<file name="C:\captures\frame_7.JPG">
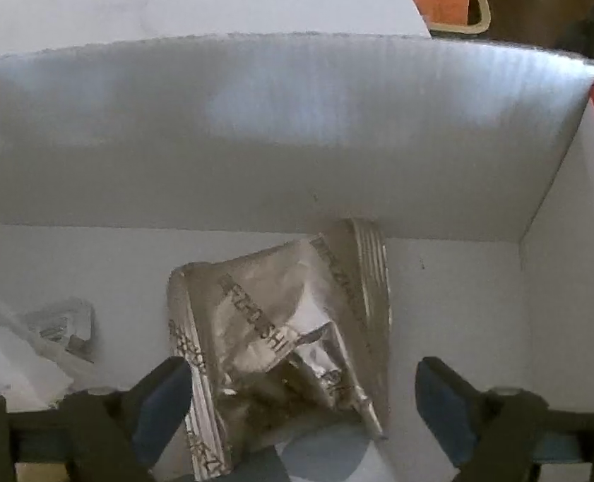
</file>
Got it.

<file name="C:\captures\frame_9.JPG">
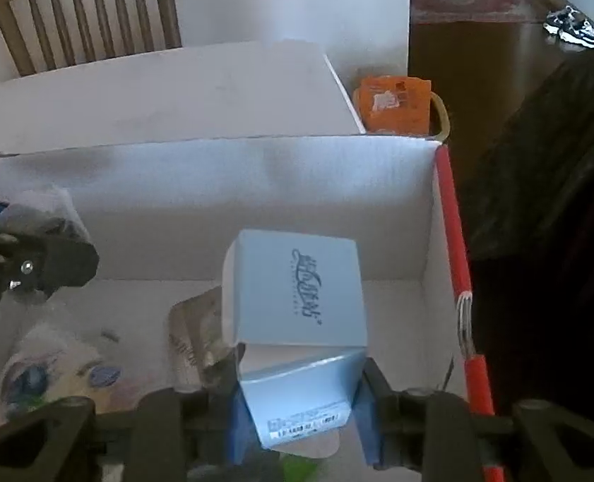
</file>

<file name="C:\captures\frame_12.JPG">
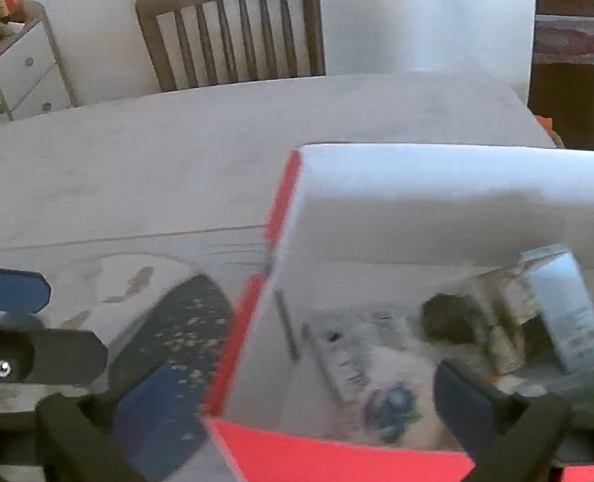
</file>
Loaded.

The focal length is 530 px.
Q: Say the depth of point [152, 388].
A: 4.4 in
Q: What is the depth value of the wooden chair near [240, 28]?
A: 49.6 in
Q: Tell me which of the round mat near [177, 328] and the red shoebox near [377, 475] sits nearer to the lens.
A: the red shoebox
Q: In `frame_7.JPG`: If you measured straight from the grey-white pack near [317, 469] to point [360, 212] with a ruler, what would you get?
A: 4.2 in
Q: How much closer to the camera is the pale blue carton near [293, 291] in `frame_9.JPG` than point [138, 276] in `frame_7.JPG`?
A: 5.0 in
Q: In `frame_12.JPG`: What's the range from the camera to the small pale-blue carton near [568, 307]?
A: 10.9 in
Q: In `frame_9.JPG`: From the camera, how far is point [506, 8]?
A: 93.0 in
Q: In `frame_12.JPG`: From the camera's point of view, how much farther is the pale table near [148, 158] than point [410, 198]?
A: 8.7 in
